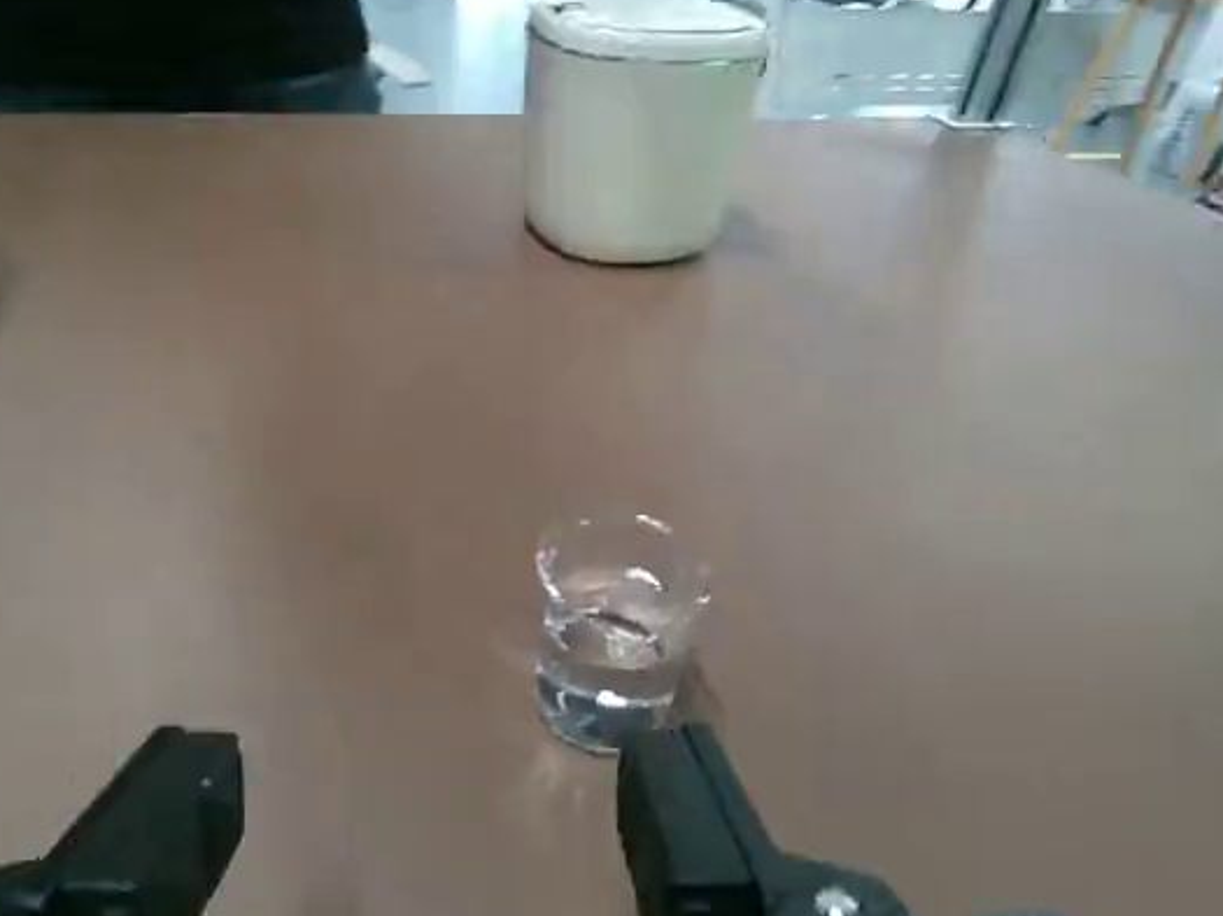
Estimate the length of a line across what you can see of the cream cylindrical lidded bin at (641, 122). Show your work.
Physical span ≈ 12.9 cm
Edges: (528, 121), (746, 132)
Span in the image = √((746 - 528)² + (132 - 121)²) = 218 px
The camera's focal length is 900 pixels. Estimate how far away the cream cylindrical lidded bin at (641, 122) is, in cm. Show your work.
Depth = focal length × physical span / span in the image = 900 × 12.9 / 218 = 53.3 cm
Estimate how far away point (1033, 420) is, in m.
0.45
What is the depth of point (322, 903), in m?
0.23
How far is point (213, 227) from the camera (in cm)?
57.2
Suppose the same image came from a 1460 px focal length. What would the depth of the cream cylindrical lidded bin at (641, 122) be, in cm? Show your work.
Depth = focal length × physical span / span in the image = 1460 × 12.9 / 218 = 86.4 cm
